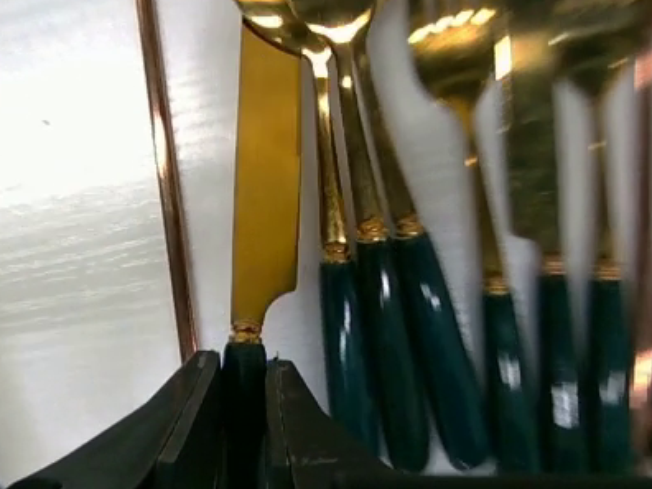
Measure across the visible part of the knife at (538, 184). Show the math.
Actual size ≈ 1.4 cm
Endpoints: (508, 187), (558, 183)
Size in the image = sqrt((558 - 508)^2 + (187 - 183)^2) = 50 px
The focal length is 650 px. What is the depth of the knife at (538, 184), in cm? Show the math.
Depth = focal length * actual size / size in the image = 650 * 1.4 / 50 = 18.2 cm
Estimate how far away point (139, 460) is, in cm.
8.5
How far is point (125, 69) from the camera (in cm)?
17.8
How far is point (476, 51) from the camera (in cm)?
17.7
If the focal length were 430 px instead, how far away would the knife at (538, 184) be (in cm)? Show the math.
Depth = focal length * actual size / size in the image = 430 * 1.4 / 50 = 12.0 cm
